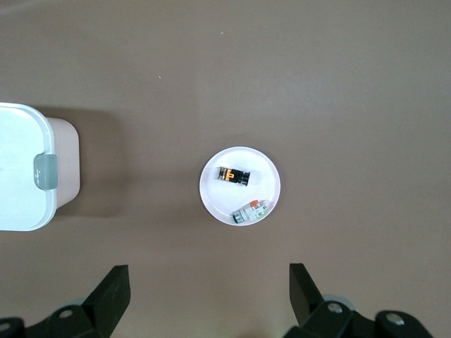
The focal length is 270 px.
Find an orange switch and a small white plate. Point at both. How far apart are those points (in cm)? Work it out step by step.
Orange switch: pixel (235, 176), depth ≈ 60.7 cm
Small white plate: pixel (211, 197), depth ≈ 64.2 cm
Difference across the image ≈ 7.4 cm
Depth difference = 64.2 - 60.7 = 3.5 cm
Distance = √(difference across the image² + depth difference²) = √(7.4² + 3.5²) = 8.2 cm
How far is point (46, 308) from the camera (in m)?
0.710
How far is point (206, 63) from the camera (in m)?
0.603
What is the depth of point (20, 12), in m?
0.602
